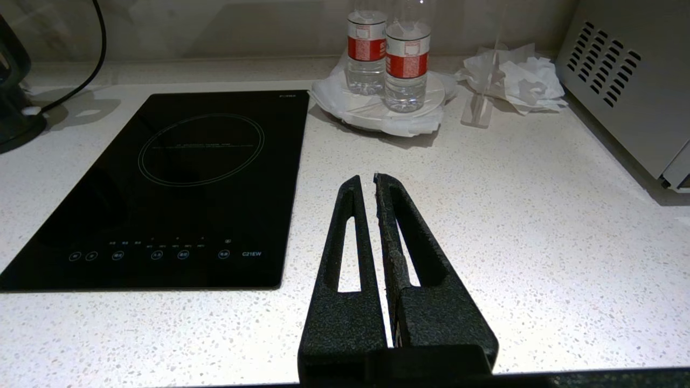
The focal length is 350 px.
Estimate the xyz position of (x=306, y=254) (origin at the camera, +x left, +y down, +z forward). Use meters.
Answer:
(0.043, 0.065, 0.391)

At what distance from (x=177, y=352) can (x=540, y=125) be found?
60.0cm

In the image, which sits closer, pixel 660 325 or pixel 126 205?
pixel 660 325

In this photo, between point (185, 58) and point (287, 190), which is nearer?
point (287, 190)

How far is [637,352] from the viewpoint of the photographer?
1.013ft

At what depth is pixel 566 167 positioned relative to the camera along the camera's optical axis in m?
0.493

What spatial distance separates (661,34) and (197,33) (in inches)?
28.55

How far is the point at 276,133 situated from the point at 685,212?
56.7 cm

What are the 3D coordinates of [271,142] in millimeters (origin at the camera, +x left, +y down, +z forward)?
(114, -85, 543)

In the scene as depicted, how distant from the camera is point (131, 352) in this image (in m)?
0.317

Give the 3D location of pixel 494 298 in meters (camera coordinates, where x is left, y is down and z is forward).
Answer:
(-0.152, 0.103, 0.350)

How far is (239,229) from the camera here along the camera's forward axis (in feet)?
1.363

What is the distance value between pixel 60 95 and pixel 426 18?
0.693m

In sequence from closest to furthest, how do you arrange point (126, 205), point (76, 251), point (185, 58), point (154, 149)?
1. point (76, 251)
2. point (126, 205)
3. point (154, 149)
4. point (185, 58)

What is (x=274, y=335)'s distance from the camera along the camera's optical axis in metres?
0.326

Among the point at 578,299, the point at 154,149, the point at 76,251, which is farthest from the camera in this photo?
the point at 154,149

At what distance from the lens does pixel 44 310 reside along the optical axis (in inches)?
13.73

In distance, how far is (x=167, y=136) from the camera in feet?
1.842

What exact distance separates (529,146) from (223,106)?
519mm

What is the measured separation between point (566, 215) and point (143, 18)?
76.5 cm

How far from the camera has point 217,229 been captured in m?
0.416

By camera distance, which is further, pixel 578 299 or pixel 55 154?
pixel 55 154

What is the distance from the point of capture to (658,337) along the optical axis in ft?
1.045
